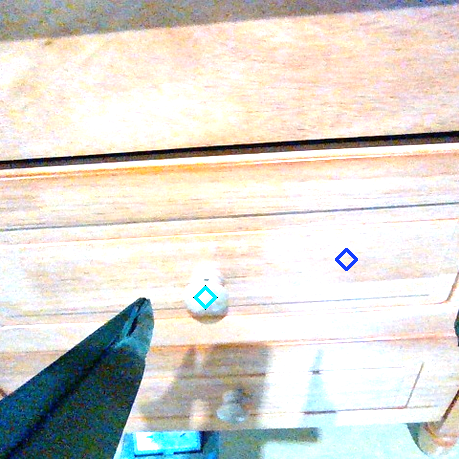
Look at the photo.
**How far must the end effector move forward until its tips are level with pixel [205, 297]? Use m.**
0.077

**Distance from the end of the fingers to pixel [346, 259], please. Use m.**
0.104

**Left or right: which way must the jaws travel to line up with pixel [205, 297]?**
left

